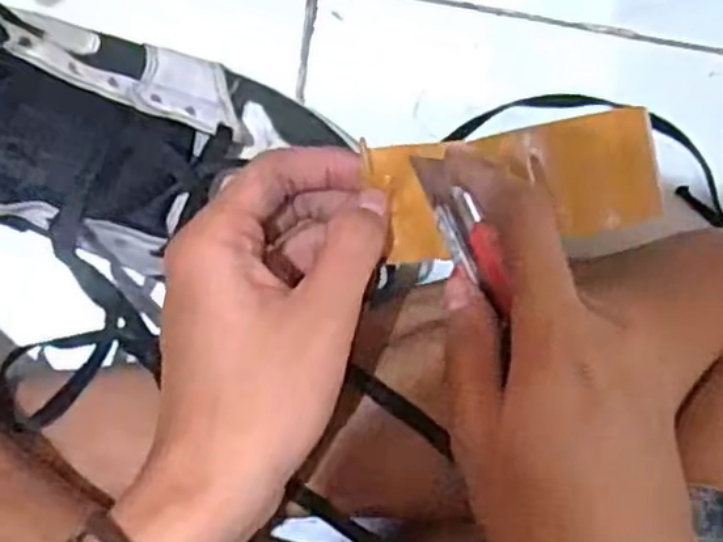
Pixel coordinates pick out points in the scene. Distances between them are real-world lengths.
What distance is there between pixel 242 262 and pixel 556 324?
106 mm

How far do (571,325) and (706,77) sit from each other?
0.860 ft

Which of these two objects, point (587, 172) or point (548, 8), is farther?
point (548, 8)

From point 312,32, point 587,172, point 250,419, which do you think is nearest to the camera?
point 250,419

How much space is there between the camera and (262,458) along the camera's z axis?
277 mm

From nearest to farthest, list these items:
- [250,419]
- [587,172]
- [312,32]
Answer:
[250,419] < [587,172] < [312,32]

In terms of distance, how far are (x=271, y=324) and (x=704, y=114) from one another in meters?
0.292

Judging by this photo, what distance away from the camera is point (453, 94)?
44.0cm

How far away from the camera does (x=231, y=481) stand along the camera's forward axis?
275 millimetres

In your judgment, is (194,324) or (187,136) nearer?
(194,324)

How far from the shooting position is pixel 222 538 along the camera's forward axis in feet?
0.907

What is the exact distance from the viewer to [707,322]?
14.28 inches

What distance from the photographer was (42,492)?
35.3 centimetres

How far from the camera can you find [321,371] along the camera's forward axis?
0.286 meters

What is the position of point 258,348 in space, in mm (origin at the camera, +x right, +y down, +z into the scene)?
(-32, 24, 279)

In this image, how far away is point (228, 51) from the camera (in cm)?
43.2

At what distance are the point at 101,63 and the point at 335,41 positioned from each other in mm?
119

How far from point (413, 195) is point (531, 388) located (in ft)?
0.331

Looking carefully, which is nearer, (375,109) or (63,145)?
(63,145)

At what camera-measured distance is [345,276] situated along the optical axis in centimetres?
29.4

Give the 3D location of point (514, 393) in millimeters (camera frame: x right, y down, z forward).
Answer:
(46, 37, 257)

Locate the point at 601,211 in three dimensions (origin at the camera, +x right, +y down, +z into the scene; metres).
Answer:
(0.105, -0.026, 0.366)

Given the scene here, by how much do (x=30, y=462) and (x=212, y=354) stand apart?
0.121m
